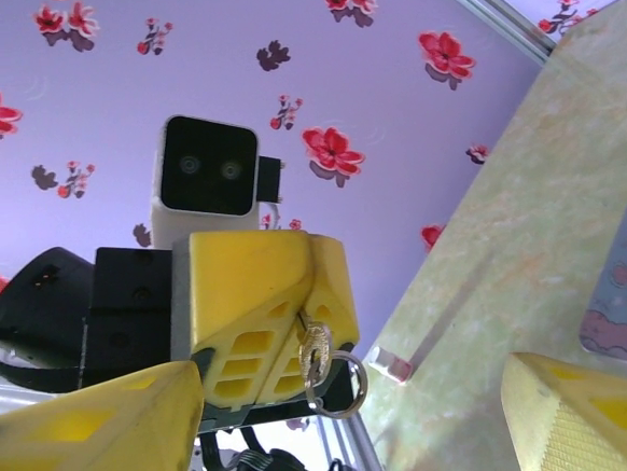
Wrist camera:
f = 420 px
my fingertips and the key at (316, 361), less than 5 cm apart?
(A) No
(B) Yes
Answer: (B) Yes
